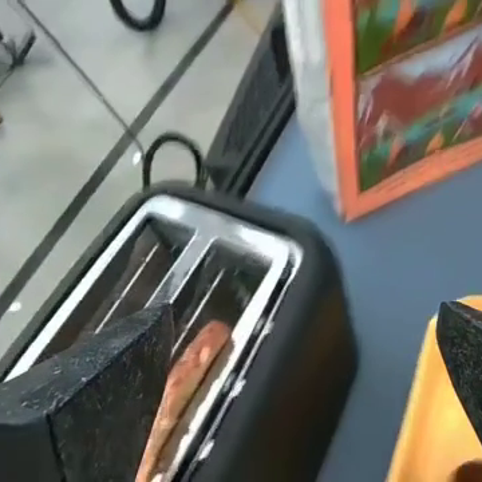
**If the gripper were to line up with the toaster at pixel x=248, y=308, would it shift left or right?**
left

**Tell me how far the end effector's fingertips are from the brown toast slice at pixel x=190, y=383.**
~0.094 m

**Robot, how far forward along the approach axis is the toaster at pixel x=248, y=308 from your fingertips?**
~0.081 m

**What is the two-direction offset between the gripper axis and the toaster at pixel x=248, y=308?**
left: 0.024 m / down: 0.040 m

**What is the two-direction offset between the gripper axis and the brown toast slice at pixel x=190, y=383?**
left: 0.047 m / down: 0.062 m

